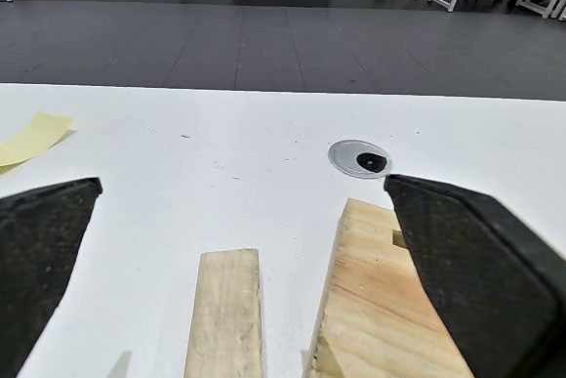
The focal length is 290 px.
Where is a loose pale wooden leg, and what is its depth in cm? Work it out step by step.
Pixel: (224, 323)
Endpoints: (191, 324), (261, 324)
Size in pixels = 261 - 191 = 70 px
Physical size ~ 3.7 cm
Distance = focal length * physical size / size in pixels = 290 * 3.7 / 70 = 15.3 cm
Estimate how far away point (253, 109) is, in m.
0.374
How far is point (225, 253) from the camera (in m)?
0.193
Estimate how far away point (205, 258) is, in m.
0.190
